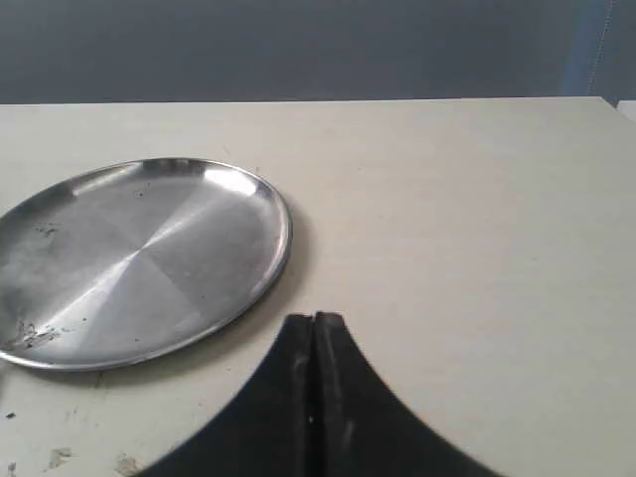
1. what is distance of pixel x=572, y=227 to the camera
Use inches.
approx. 16.7 inches
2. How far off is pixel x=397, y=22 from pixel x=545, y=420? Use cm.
approx. 72.2 centimetres
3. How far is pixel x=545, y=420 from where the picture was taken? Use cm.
approx. 28.3 centimetres
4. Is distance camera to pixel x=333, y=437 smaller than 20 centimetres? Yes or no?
yes
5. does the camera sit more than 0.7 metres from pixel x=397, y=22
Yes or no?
yes
